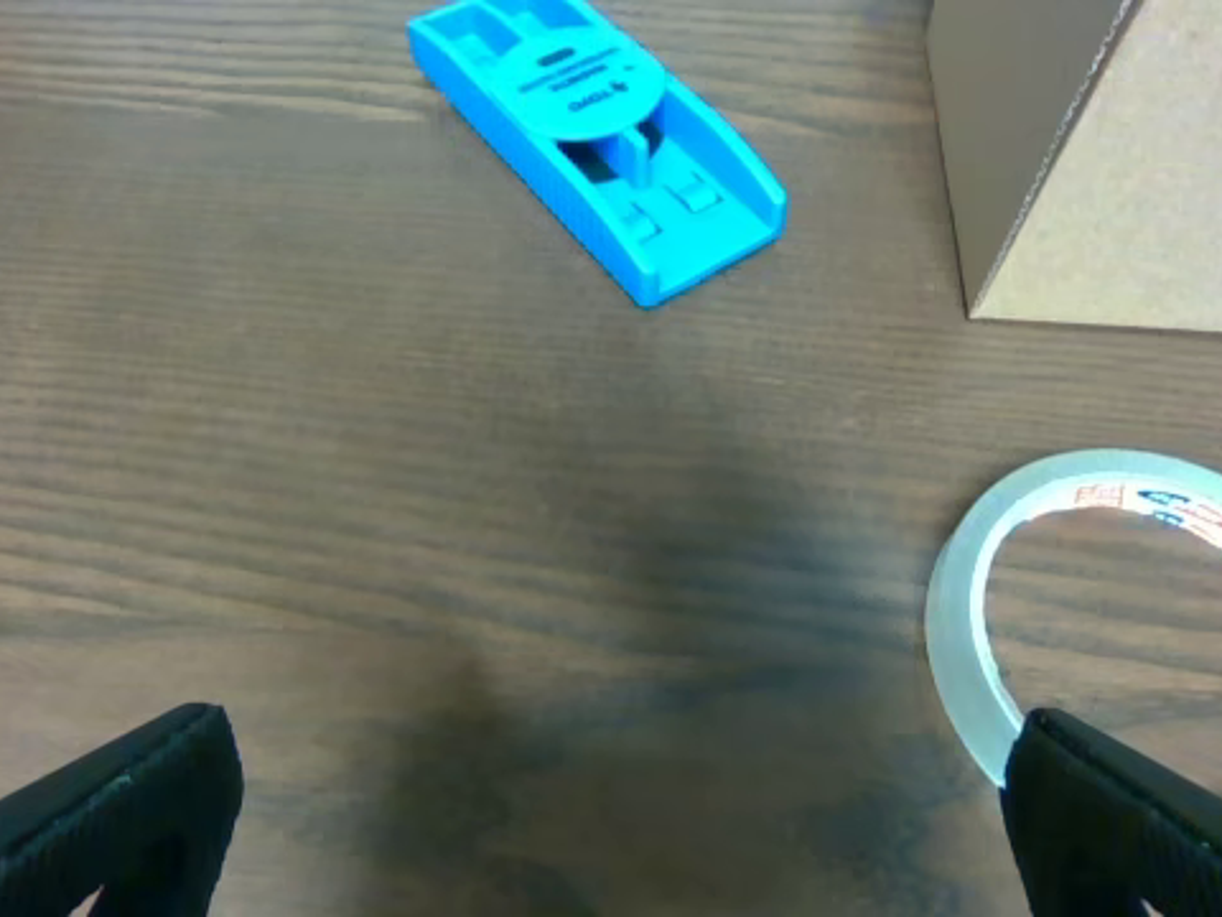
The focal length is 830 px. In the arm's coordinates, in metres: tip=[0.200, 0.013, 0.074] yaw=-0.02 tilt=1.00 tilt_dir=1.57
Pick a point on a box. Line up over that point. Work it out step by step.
Box: pixel (1182, 136)
Going straight down, the gripper lands at: (618, 842)
Error right in the image ≈ 0.118 m
Error up in the image ≈ 0.128 m
Image right, in the arm's axes = (cos(yaw), sin(yaw)) = (cos(-0.02), sin(-0.02)) = (1.000, -0.020)
Image up, in the arm's axes = (-sin(yaw), cos(yaw)) = (0.020, 1.000)
Move = error right * image right + error up * image up = 0.118 * (1.000, -0.020) + 0.128 * (0.020, 1.000) = (0.121, 0.126) m
Goal = tip + move = (0.200, 0.013) + (0.121, 0.126) = (0.321, 0.139) m
Distance to move = sqrt(0.121^2 + 0.126^2) = 0.175 m
Lined up already (within 0.02 m)? 0.175 >= 0.02, so no
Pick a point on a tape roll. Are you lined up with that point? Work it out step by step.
Tape roll: pixel (1154, 485)
Going straight down, the gripper lands at: (618, 842)
Error right in the image ≈ 0.126 m
Error up in the image ≈ 0.077 m
Image right, in the arm's axes = (cos(yaw), sin(yaw)) = (cos(-0.02), sin(-0.02)) = (1.000, -0.020)
Image up, in the arm's axes = (-sin(yaw), cos(yaw)) = (0.020, 1.000)
Move = error right * image right + error up * image up = 0.126 * (1.000, -0.020) + 0.077 * (0.020, 1.000) = (0.128, 0.074) m
Goal = tip + move = (0.200, 0.013) + (0.128, 0.074) = (0.328, 0.087) m
Distance to move = sqrt(0.128^2 + 0.074^2) = 0.148 m
Lined up (within 0.02 m)? 0.148 >= 0.02, so no
